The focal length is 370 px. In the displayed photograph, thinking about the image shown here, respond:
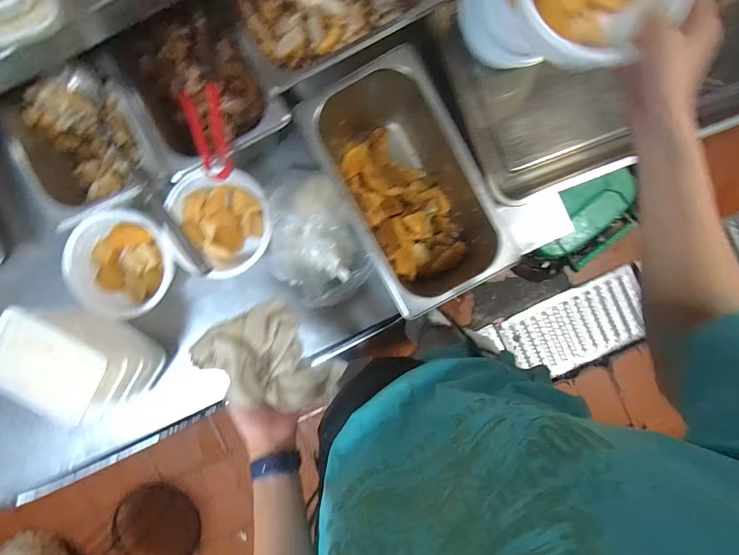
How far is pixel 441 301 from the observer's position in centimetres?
49.3

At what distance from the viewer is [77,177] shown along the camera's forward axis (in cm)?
55.7

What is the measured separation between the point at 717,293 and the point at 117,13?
2.437 feet

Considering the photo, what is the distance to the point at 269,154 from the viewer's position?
0.601m

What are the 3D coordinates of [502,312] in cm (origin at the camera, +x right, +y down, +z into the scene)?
(51.4, 13.5, 141.5)

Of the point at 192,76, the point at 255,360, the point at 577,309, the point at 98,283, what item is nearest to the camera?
the point at 255,360

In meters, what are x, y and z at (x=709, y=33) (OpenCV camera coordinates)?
(0.319, -0.229, 0.344)

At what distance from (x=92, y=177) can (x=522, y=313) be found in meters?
1.404

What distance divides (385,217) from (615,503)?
0.464 metres

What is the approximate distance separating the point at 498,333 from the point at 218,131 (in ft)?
4.174

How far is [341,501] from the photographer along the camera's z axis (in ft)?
1.051

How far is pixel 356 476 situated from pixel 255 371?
0.621 feet

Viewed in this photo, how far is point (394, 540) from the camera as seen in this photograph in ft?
0.878

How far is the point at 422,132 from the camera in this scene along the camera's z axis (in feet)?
1.870

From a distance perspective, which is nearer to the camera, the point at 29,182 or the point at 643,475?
the point at 643,475

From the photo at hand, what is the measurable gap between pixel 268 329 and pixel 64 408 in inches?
13.05

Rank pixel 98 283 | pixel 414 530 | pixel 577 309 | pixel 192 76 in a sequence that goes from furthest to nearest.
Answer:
1. pixel 577 309
2. pixel 98 283
3. pixel 192 76
4. pixel 414 530

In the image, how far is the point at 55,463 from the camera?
67.5 centimetres

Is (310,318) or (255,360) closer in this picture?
(255,360)

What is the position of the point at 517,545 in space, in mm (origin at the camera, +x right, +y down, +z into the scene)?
(89, 160, 219)

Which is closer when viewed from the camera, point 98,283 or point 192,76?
point 192,76

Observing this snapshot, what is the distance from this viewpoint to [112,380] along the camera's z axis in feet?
1.771

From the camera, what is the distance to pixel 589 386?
4.937 ft
